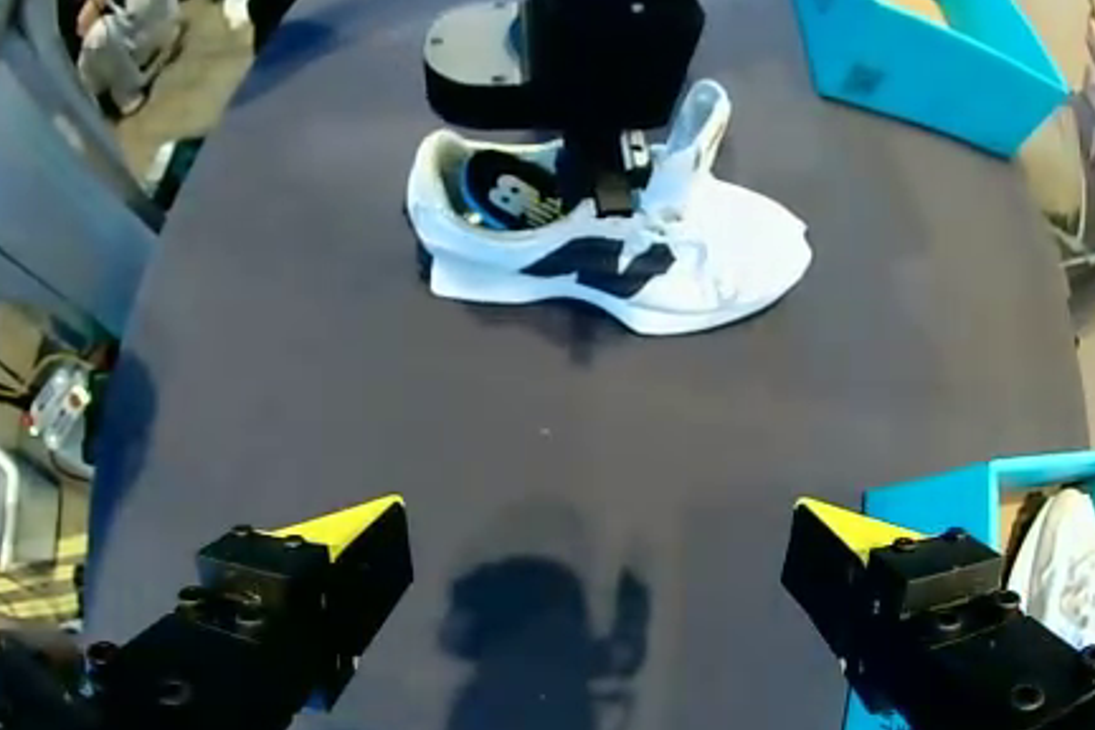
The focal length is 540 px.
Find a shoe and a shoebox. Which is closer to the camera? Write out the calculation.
Shoe: pixel (708, 249), depth ≈ 35.1 cm
Shoebox: pixel (916, 34), depth ≈ 40.6 cm
Depths: 35.1 < 40.6
Closer: shoe
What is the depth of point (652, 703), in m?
0.29
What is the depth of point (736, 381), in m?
0.39
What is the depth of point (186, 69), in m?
1.45
